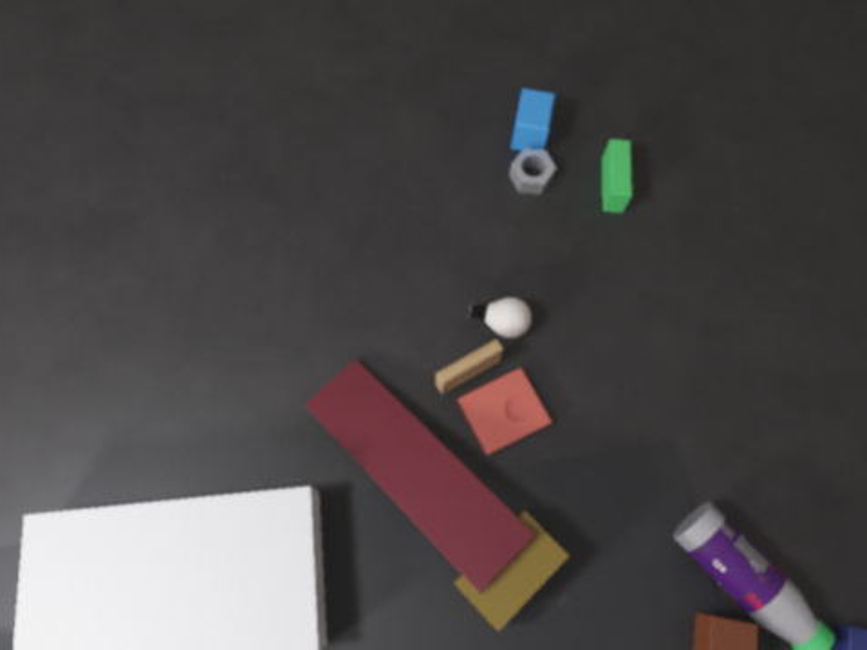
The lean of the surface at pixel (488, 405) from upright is 90 deg.
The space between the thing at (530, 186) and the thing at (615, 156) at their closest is 5.0 cm.
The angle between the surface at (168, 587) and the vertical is 90 deg.
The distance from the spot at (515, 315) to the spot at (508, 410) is 8.6 cm.
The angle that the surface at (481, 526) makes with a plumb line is 78 deg.
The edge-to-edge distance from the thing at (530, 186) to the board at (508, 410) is 18.7 cm.
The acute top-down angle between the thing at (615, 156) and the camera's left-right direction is 86 deg.
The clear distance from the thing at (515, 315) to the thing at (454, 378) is 1.3 cm.
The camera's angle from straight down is 19 deg.
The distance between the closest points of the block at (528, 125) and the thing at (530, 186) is 0.8 cm.
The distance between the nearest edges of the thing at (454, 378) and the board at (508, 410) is 1.3 cm.
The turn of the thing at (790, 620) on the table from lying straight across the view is 47 deg.
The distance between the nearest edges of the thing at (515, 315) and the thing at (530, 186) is 12.4 cm.
